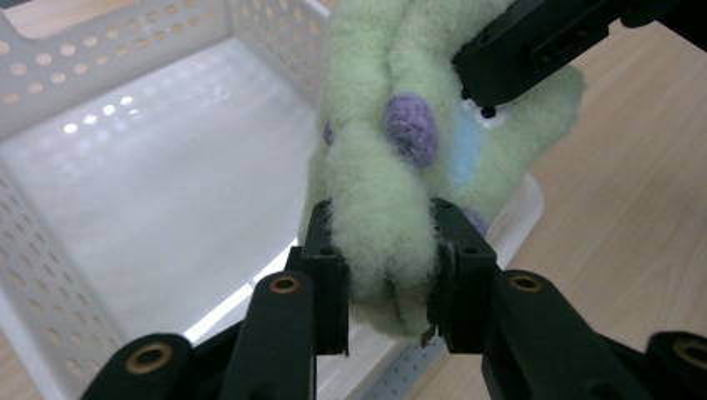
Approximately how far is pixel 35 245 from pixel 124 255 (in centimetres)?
4.3

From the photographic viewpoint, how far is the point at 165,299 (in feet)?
0.700

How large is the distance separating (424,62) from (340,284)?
0.224 feet

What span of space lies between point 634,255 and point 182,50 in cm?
39.3

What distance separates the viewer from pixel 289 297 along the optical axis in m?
0.066

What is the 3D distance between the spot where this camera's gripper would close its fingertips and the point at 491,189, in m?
0.036

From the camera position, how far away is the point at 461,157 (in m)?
0.114

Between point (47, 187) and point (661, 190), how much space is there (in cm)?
46.6

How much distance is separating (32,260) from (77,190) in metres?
0.081

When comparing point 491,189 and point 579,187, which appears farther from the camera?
point 579,187

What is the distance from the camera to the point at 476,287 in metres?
0.071

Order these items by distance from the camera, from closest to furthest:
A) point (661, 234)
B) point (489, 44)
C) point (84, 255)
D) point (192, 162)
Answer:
point (489, 44)
point (84, 255)
point (192, 162)
point (661, 234)

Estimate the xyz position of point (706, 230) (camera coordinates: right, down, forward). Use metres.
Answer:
(0.285, 0.025, 0.291)

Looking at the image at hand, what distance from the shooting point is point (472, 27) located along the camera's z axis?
10.5 centimetres

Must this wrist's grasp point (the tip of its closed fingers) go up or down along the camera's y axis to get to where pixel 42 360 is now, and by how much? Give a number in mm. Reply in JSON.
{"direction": "down", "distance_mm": 47}

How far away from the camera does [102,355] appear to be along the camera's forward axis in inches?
6.35

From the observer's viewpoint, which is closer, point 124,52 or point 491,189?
point 491,189

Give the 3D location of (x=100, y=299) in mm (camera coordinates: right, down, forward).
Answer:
(-146, 57, 208)

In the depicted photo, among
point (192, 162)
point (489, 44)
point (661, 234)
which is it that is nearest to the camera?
point (489, 44)

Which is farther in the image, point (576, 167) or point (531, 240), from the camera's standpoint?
point (576, 167)

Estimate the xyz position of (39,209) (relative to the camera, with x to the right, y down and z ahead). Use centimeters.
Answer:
(-19.9, 0.6, 22.7)

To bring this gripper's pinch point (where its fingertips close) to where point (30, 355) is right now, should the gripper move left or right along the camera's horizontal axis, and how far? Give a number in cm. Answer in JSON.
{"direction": "left", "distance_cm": 11.9}

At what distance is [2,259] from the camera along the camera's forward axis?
0.486 ft

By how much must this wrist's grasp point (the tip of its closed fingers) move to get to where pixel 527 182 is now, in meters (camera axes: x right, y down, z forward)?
(0.081, -0.017, 0.074)

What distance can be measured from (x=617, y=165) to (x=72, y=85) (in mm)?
436

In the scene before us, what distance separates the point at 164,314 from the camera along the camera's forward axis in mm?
209

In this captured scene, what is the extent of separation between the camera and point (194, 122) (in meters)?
0.273
